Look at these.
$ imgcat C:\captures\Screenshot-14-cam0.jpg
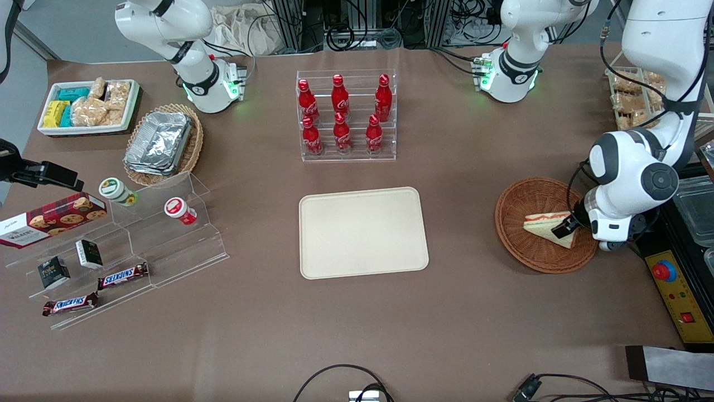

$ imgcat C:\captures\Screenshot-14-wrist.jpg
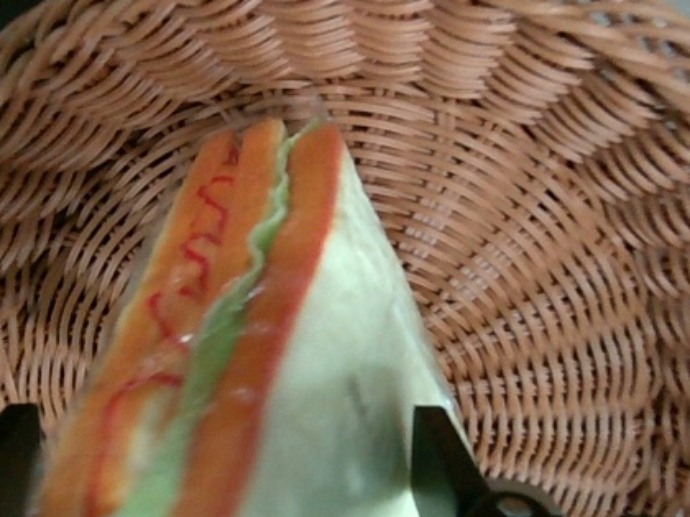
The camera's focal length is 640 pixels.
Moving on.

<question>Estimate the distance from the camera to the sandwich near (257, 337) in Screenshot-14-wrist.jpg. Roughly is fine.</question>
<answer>Around 5 inches</answer>
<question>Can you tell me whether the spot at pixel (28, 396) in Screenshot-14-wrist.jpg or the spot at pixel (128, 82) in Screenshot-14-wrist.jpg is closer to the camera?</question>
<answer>The spot at pixel (128, 82) in Screenshot-14-wrist.jpg</answer>
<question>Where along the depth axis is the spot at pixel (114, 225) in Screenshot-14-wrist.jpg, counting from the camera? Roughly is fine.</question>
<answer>Around 8 inches</answer>
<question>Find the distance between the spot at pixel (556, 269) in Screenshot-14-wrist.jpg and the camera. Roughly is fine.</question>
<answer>Around 8 inches</answer>
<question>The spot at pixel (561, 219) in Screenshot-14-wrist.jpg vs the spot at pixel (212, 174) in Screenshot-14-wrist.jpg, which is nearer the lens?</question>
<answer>The spot at pixel (212, 174) in Screenshot-14-wrist.jpg</answer>
